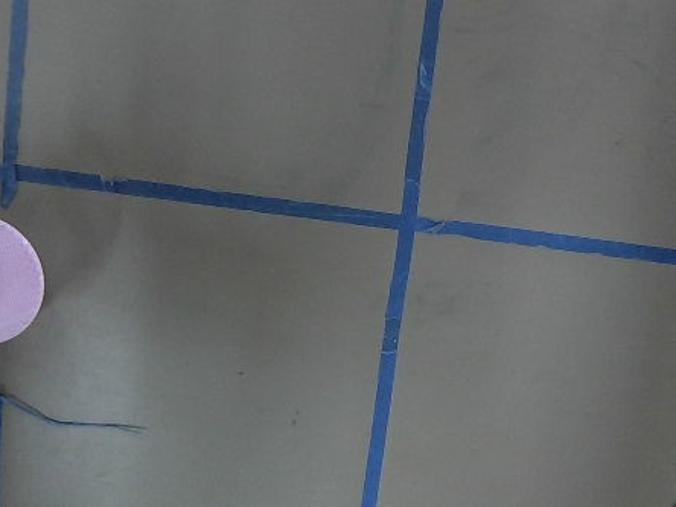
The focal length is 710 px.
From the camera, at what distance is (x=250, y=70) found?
0.439 meters

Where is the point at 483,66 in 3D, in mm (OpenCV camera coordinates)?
(89, -115, 431)

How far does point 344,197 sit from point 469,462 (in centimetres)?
19.3

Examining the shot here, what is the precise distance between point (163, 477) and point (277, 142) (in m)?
0.231

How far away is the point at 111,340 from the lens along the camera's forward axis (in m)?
0.464

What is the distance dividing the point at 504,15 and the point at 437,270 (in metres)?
0.161

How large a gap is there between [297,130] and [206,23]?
8.2cm

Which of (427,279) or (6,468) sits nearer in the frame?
(427,279)

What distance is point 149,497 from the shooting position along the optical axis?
1.561 ft

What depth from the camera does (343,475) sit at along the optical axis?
1.533ft

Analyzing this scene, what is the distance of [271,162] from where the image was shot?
44.5cm

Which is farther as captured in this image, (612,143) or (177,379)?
(177,379)

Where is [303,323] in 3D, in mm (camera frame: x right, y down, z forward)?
(-22, 45, 456)

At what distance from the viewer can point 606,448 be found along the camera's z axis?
456mm

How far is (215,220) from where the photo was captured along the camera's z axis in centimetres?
45.1

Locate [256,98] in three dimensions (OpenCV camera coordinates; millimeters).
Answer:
(-49, -95, 441)

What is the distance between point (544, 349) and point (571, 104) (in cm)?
15.7

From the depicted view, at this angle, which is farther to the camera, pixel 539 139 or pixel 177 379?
pixel 177 379

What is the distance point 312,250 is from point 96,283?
13.7 cm

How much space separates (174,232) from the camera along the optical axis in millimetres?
453

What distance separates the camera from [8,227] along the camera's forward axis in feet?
1.483
